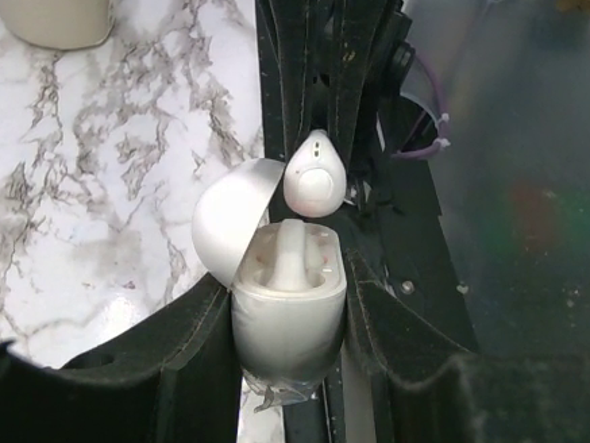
<question>Figure out whether point column 354, row 66 or the white charging case at column 286, row 326 is nearer the camera.
A. point column 354, row 66
B. the white charging case at column 286, row 326</question>
<answer>B</answer>
<question>Camera-wise, point column 307, row 19 or point column 208, row 158, which is closer?
A. point column 307, row 19
B. point column 208, row 158</question>
<answer>A</answer>
<question>is point column 374, row 268 more distant from the lens than point column 367, row 345
A. Yes
B. No</question>
<answer>A</answer>
